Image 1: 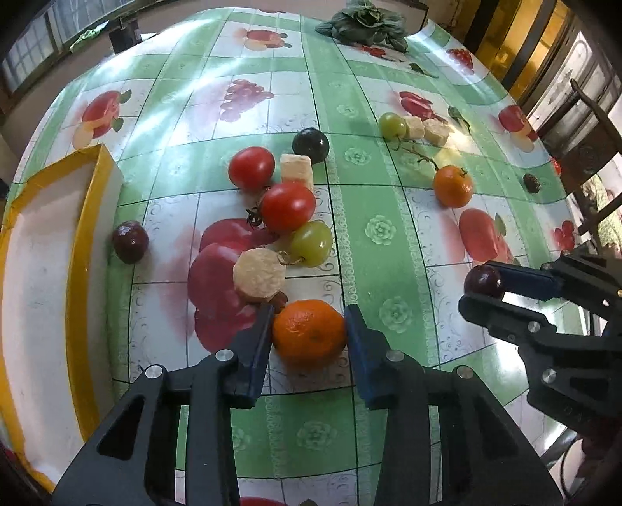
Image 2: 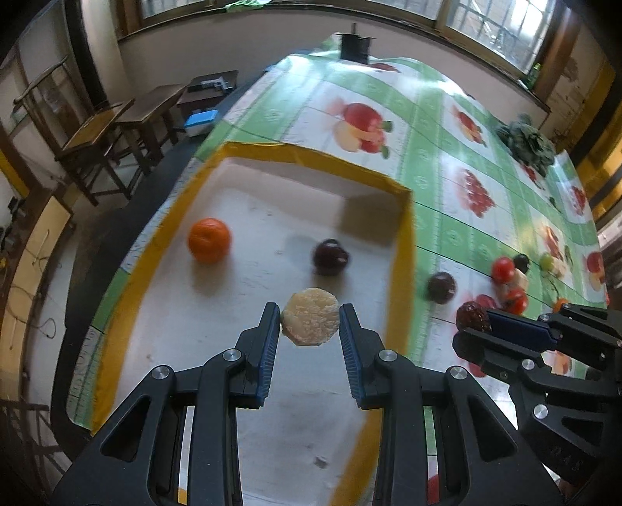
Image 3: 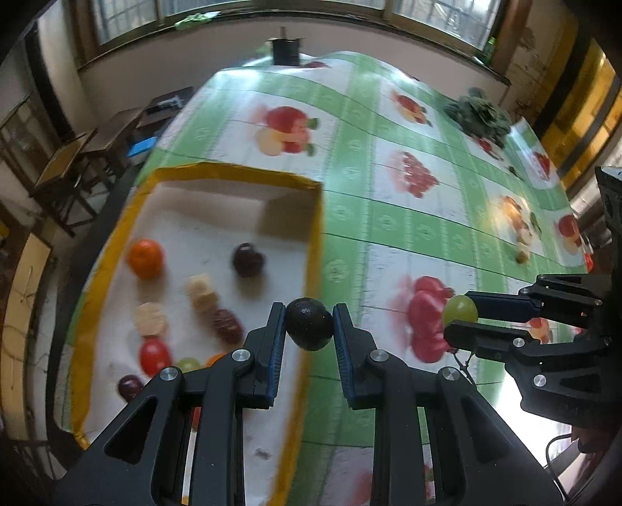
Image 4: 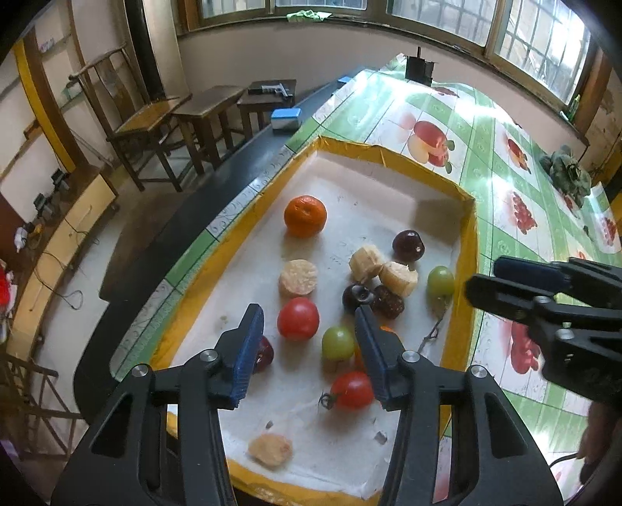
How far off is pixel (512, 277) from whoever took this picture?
11.4 cm.

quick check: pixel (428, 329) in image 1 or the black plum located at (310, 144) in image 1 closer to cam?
Pixel (428, 329) in image 1.

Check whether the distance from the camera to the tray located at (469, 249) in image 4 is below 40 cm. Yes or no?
Yes.

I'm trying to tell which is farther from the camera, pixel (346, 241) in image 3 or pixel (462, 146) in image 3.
Pixel (462, 146) in image 3.

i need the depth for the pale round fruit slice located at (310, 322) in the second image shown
11.6 cm.

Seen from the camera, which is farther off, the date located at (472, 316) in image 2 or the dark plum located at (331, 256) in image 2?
The dark plum.

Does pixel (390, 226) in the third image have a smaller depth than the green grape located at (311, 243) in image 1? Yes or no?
No.

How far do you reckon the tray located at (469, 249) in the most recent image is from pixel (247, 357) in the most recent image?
20.3 cm.

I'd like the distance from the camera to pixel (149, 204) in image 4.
63.7 cm.

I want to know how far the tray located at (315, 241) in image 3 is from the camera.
19.5 cm.

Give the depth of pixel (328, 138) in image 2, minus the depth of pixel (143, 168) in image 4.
-110.1 cm.

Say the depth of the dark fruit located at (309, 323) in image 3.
11.3 cm.

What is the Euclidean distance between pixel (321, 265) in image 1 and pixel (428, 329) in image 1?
8.3 cm.

